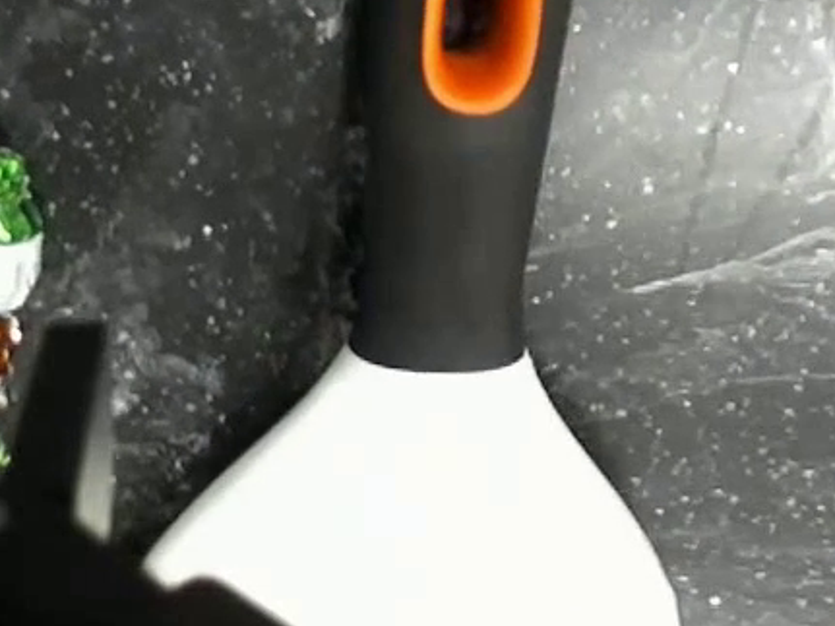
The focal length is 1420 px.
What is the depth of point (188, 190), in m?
0.30
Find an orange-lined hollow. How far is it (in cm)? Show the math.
Position in the image: (481, 72)
Endpoints: (425, 6), (542, 17)
Size in pixels = sqrt((542 - 425)^2 + (17 - 6)^2) = 118 px
Physical size: about 2.1 cm
Depth = focal length * physical size / size in pixels = 1420 * 2.1 / 118 = 25.3 cm
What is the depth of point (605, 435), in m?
0.33
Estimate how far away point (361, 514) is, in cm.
30.8
